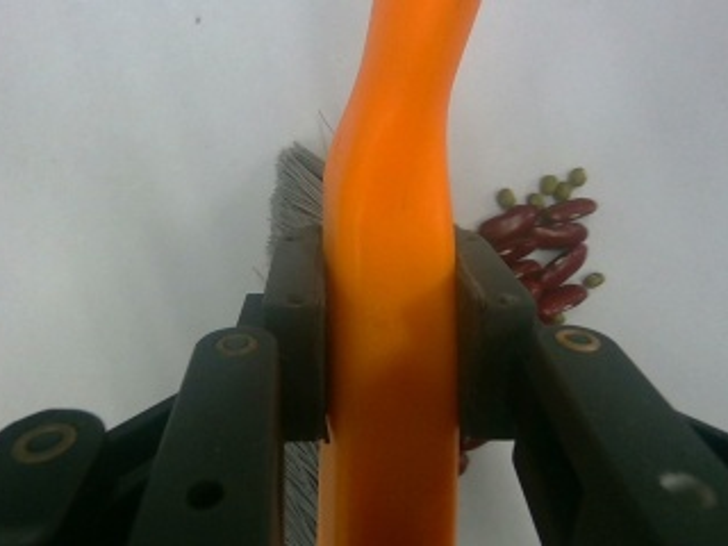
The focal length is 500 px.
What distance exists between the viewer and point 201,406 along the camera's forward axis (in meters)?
0.061

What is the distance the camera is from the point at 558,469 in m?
0.066

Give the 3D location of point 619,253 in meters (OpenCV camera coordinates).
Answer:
(0.069, -0.005, 0.137)

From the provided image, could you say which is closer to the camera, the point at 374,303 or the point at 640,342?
the point at 374,303

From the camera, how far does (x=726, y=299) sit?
13.6 cm

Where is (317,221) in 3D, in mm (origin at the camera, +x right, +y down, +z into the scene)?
(-13, -15, 141)

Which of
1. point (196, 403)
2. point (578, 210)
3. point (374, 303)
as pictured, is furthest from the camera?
point (578, 210)

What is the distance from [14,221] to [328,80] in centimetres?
10.7

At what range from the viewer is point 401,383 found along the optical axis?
8.5 cm

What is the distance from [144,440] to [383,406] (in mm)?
39

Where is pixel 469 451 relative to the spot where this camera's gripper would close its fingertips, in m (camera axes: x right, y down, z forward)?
(0.026, 0.041, 0.026)

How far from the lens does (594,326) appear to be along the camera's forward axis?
0.137 m

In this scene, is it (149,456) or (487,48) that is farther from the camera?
(487,48)

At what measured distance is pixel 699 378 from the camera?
0.446ft

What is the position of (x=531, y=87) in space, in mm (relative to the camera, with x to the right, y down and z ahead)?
(46, -52, 140)

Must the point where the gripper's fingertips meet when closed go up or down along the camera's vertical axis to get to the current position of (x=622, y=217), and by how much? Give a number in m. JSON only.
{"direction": "up", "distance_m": 0.024}

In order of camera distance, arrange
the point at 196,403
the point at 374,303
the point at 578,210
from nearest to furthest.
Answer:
the point at 196,403, the point at 374,303, the point at 578,210

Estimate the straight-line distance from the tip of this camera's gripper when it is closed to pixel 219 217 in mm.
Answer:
61

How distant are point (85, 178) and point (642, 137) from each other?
6.37 inches

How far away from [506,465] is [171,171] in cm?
12.8

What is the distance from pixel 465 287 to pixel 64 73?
5.61 inches

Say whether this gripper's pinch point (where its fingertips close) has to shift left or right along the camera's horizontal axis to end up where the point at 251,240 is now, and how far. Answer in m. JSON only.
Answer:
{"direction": "left", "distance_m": 0.036}

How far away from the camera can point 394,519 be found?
87 mm

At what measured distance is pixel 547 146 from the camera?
5.46 inches

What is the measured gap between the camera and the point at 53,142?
0.486 ft
